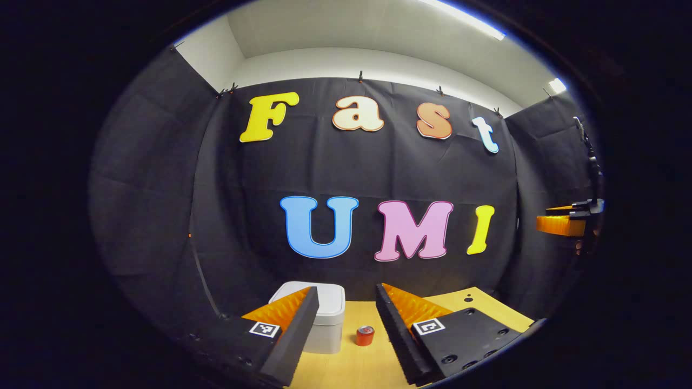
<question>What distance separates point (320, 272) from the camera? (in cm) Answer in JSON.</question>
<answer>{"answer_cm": 73.9}</answer>
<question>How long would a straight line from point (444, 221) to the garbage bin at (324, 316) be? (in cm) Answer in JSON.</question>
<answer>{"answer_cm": 65.2}</answer>
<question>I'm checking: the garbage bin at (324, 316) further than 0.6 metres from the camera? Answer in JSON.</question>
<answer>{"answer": false}</answer>
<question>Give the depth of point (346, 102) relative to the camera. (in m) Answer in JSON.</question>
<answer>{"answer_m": 0.728}</answer>
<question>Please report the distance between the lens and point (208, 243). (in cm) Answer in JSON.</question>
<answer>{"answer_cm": 60.6}</answer>
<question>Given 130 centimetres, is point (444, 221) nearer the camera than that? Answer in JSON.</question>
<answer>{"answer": true}</answer>
